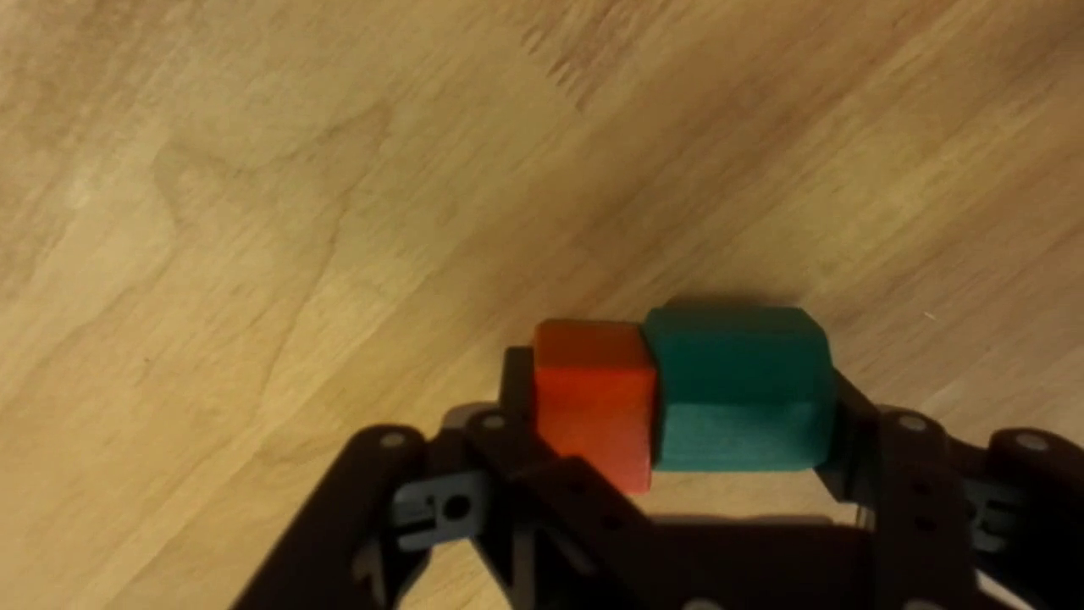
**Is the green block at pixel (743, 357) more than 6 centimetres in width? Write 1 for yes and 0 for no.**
0

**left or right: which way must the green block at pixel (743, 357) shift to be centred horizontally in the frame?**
left

